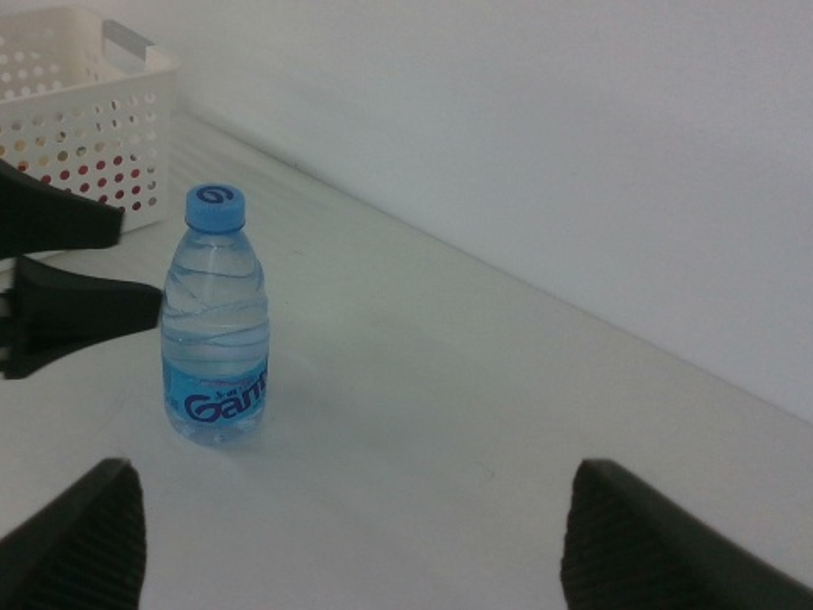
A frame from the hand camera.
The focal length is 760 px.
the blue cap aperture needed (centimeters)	2.9
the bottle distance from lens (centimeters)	42.9
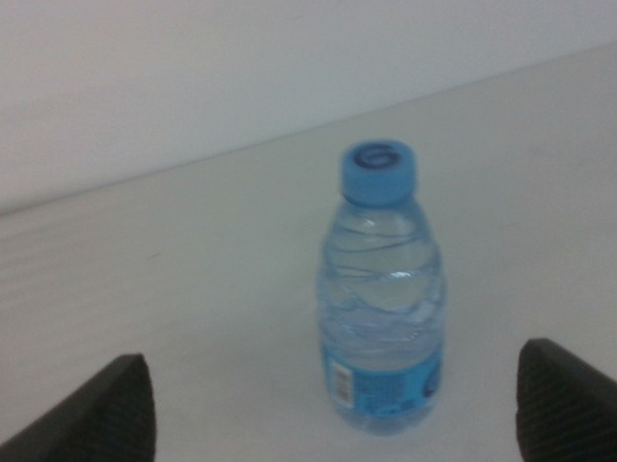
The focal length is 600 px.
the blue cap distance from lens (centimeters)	25.4
